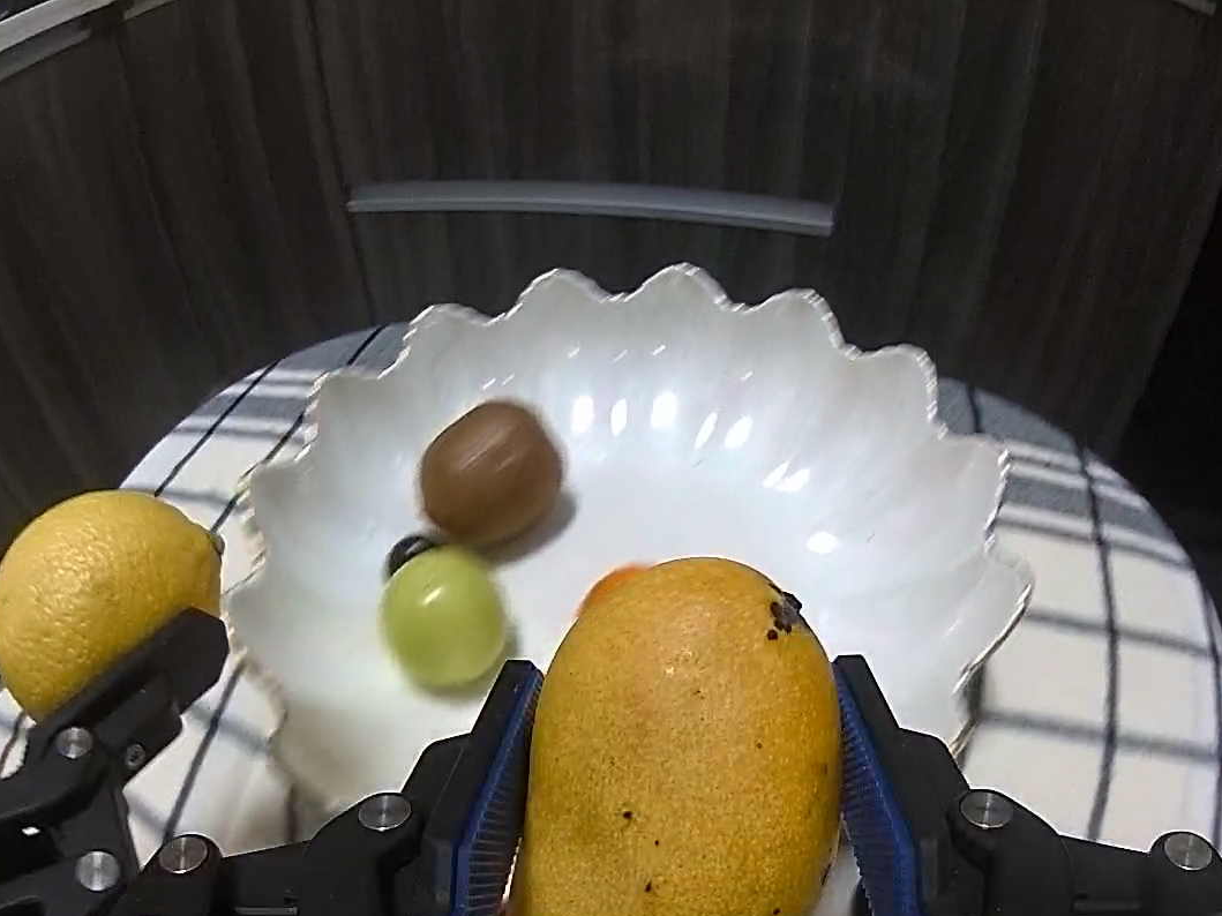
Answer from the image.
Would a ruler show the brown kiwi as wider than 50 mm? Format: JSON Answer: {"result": true}
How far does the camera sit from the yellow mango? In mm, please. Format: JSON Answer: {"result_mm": 86}
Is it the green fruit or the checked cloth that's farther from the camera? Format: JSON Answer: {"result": "checked cloth"}
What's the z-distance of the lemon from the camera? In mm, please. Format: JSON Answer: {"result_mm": 98}
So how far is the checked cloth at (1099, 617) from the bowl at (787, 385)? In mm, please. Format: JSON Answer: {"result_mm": 183}
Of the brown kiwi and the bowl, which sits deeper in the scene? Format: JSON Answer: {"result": "bowl"}
